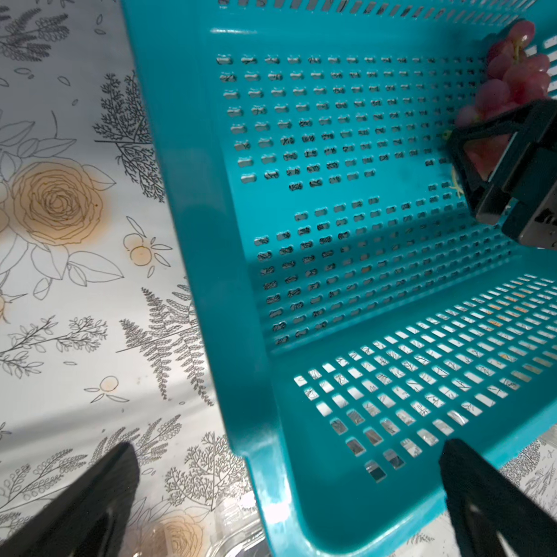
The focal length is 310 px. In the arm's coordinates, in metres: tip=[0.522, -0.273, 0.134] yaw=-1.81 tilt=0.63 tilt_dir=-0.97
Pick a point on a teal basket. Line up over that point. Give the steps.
Teal basket: at (393, 333)
Spot straight below the gripper: (272, 439)
Offset right in the picture ~ 0.122 m
Offset up in the picture ~ 0.011 m
Picture right, in the arm's axes = (cos(yaw), sin(yaw)) = (cos(-1.81), sin(-1.81)) = (-0.237, -0.972)
Picture up, in the arm's axes = (-sin(yaw), cos(yaw)) = (0.972, -0.237)
Move = offset right * picture right + offset up * picture up = 0.122 * (-0.237, -0.972) + 0.011 * (0.972, -0.237) = (-0.018, -0.121) m
New position = tip + move = (0.522, -0.273) + (-0.018, -0.121) = (0.504, -0.394) m
Distance to move = sqrt((-0.018)**2 + (-0.121)**2) = 0.122 m
Lined up to begin with (within 0.02 m)? 0.122 >= 0.02, so no
